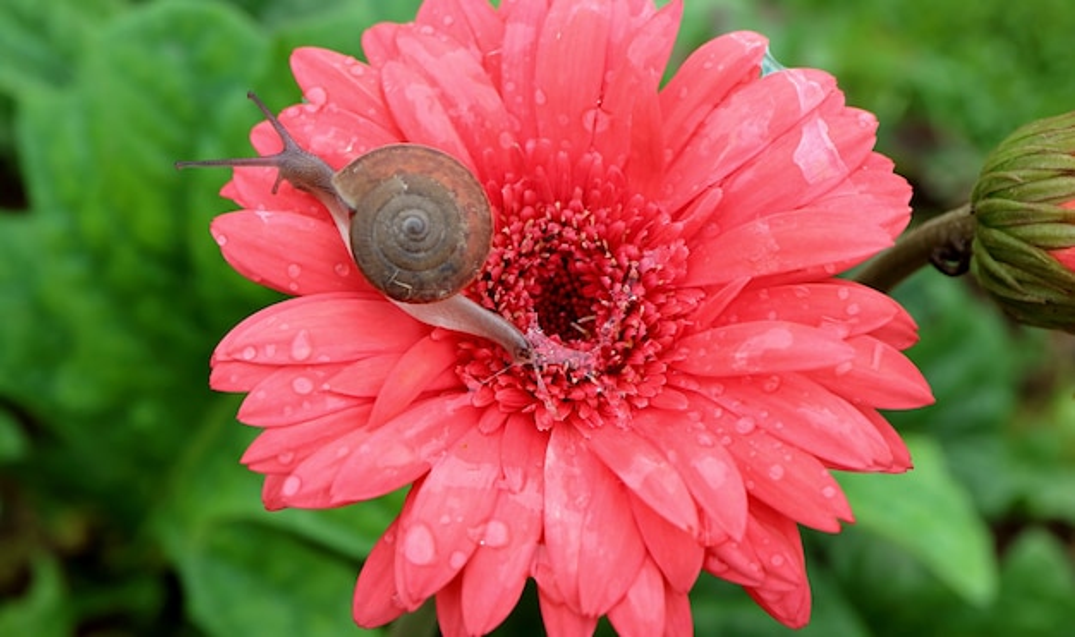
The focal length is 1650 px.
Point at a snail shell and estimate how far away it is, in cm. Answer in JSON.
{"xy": [416, 222], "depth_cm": 18.3}
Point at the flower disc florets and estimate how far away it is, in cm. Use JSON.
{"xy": [583, 294], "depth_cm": 23.1}
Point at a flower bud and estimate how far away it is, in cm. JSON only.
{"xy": [1029, 224], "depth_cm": 20.4}
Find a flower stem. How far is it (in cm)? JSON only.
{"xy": [924, 251], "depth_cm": 21.9}
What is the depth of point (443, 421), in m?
0.20
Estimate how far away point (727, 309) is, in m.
0.21
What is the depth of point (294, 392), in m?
0.19
